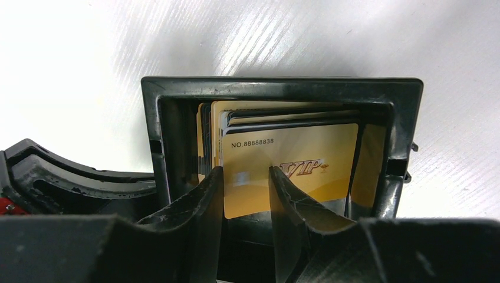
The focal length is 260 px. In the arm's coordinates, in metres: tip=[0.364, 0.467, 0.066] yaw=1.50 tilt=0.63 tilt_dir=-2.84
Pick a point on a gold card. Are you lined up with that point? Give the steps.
Gold card: pixel (311, 150)
Spot straight below the gripper: (246, 171)
Offset right in the image: about 0.036 m
Offset up in the image: about 0.012 m
Image right, in the arm's axes = (cos(yaw), sin(yaw)) = (cos(1.50), sin(1.50)) = (0.071, 0.997)
Image up, in the arm's axes = (-sin(yaw), cos(yaw)) = (-0.997, 0.071)
Move = offset right * image right + offset up * image up = 0.036 * (0.071, 0.997) + 0.012 * (-0.997, 0.071) = (-0.009, 0.037) m
New position = tip + move = (0.364, 0.467) + (-0.009, 0.037) = (0.355, 0.504) m
Distance to move = sqrt((-0.009)^2 + 0.037^2) = 0.038 m
Lined up (within 0.02 m)? 0.038 >= 0.02, so no
